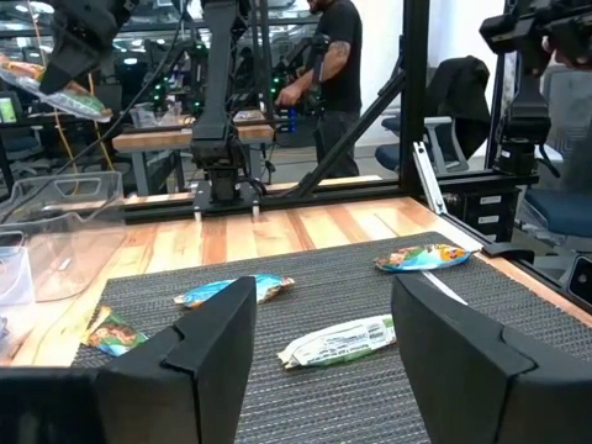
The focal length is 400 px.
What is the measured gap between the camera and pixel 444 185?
802 millimetres

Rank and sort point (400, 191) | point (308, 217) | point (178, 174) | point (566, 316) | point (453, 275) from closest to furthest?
1. point (566, 316)
2. point (453, 275)
3. point (308, 217)
4. point (400, 191)
5. point (178, 174)

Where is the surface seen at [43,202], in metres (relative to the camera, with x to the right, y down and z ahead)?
(-0.443, -0.034, 0.690)

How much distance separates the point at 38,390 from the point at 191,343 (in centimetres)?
3.4

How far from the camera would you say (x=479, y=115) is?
256.4 cm

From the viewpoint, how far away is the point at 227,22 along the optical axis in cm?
70.5

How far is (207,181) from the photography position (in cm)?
81.2

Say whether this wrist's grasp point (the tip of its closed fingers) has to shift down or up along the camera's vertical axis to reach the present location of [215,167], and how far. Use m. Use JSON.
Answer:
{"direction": "up", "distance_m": 0.120}

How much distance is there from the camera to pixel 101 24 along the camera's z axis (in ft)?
1.430

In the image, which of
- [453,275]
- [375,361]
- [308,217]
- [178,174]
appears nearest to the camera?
[375,361]

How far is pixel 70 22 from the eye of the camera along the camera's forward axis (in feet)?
1.434

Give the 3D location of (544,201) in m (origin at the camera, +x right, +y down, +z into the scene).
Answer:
(1.123, -0.092, 1.809)

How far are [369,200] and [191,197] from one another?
0.355 meters

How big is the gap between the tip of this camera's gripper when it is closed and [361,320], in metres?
0.326

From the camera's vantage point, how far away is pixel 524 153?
2.776 ft

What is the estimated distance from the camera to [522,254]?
536 mm

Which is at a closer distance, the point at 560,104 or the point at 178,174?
the point at 560,104

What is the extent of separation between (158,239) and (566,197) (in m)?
1.903

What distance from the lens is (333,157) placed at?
75.9 centimetres

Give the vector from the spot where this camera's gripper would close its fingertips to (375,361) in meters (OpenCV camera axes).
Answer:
(0.062, 0.105, 0.245)

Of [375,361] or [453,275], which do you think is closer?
[375,361]

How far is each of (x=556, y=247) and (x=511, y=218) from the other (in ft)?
3.861

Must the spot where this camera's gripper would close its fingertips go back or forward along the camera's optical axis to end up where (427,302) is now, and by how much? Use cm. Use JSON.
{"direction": "back", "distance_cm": 2.3}

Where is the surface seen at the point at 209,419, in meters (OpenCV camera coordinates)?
(-0.014, 0.033, 0.066)

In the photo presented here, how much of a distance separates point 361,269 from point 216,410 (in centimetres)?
46.7

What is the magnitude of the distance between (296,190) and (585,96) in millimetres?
1817
